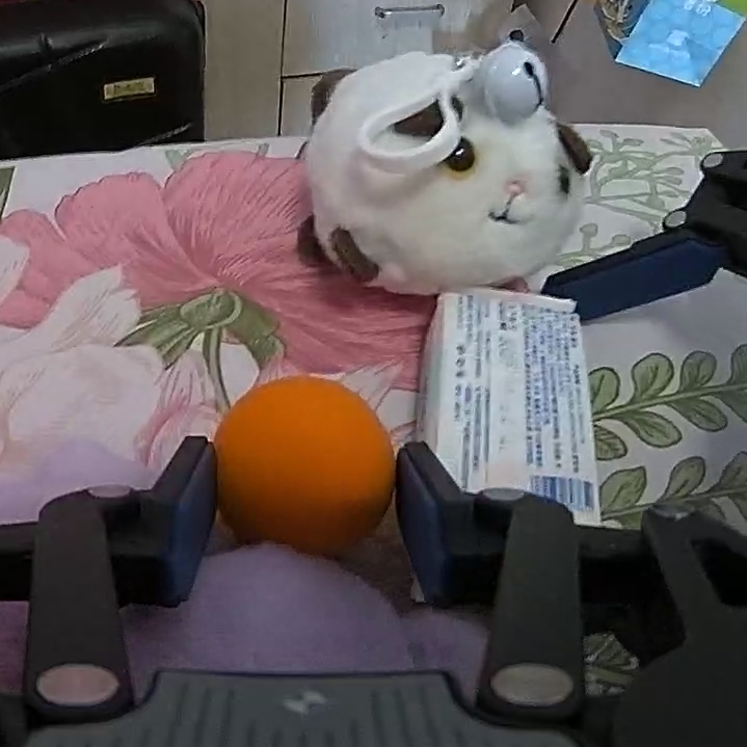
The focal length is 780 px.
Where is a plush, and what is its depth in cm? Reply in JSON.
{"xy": [446, 189], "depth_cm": 18.9}
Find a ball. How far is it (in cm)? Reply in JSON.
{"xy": [303, 463], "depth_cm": 14.3}
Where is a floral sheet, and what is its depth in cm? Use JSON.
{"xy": [43, 304], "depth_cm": 21.8}
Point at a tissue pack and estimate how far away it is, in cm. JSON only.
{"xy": [508, 397], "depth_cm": 18.1}
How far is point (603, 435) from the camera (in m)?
0.20
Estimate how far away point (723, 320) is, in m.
0.24
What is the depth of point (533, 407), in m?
0.18
